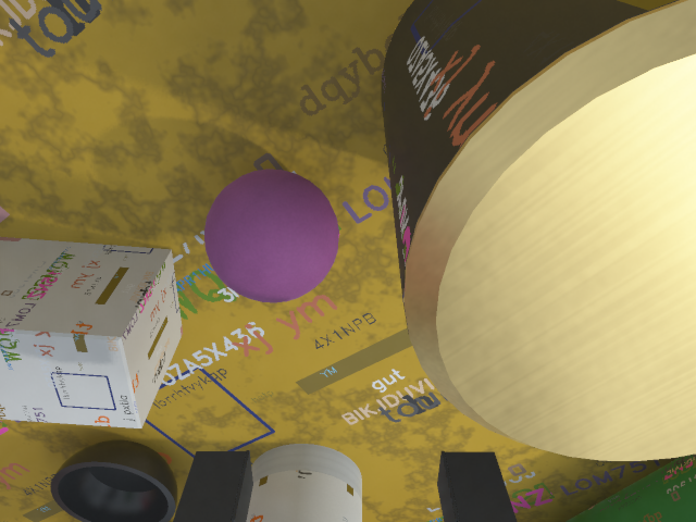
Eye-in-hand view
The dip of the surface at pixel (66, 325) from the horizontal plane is 90 deg.
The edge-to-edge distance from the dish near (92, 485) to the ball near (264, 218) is 12.8 cm.
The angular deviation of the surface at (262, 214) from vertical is 40 deg.
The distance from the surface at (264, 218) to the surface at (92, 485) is 21.5 cm.
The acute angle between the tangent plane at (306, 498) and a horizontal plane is 90 deg.
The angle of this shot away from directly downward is 34 deg.
